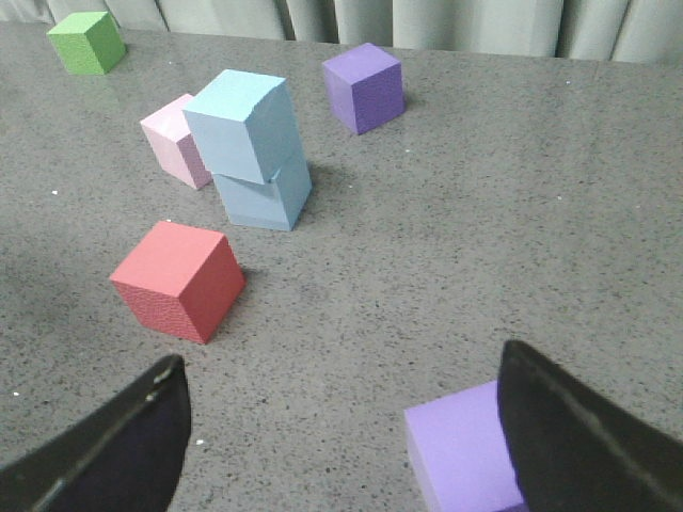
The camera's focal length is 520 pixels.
(1) In image terms, is the red cube at column 181, row 280 left of the end effector? Return a boolean.
Solution: True
(2) Work out how the tool tip must move in its own frame to touch the purple cube at column 364, row 82. Give it in m.
Solution: Right 0.019 metres; up 0.038 metres; forward 0.442 metres.
(3) What is the projected distance from the fingertips to the red cube at column 181, row 280 along the approach direction in m?
Solution: 0.233 metres.
